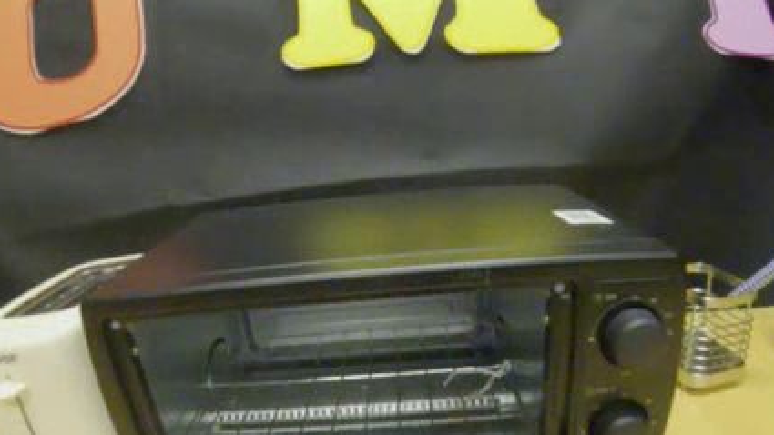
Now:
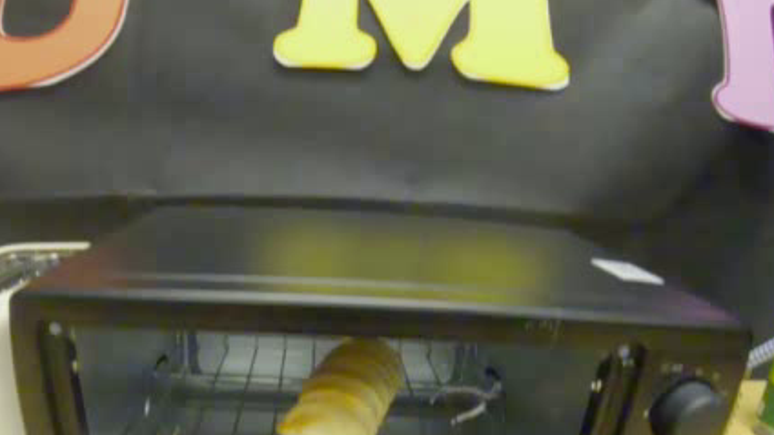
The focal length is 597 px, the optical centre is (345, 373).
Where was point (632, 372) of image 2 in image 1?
[571, 304]
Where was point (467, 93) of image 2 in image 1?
[467, 68]
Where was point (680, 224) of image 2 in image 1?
[696, 161]
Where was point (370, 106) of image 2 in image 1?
[381, 94]
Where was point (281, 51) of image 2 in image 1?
[289, 57]
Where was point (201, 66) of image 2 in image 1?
[221, 80]
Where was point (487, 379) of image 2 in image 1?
[490, 324]
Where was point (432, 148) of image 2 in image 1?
[445, 123]
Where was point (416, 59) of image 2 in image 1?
[412, 44]
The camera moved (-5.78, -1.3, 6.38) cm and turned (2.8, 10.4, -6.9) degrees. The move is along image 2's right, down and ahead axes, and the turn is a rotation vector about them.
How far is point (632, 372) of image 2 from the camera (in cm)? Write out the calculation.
Same point in image 1: (571, 304)
Lens distortion: too large to triangulate
Depth ≈ 23.1 cm
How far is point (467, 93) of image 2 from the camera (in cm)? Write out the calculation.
Same point in image 1: (467, 68)
Lens distortion: too large to triangulate
Depth ≈ 57.2 cm
